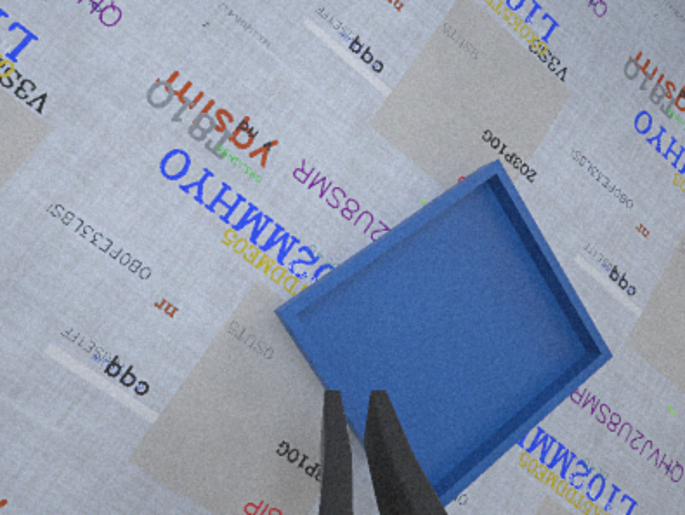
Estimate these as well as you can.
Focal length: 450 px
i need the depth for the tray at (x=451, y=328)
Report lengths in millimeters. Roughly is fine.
approx. 196 millimetres
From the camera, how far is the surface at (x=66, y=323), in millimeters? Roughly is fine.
approx. 143 millimetres
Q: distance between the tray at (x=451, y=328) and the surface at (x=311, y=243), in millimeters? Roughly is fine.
approx. 69 millimetres
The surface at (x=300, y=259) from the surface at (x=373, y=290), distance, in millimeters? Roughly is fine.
approx. 32 millimetres
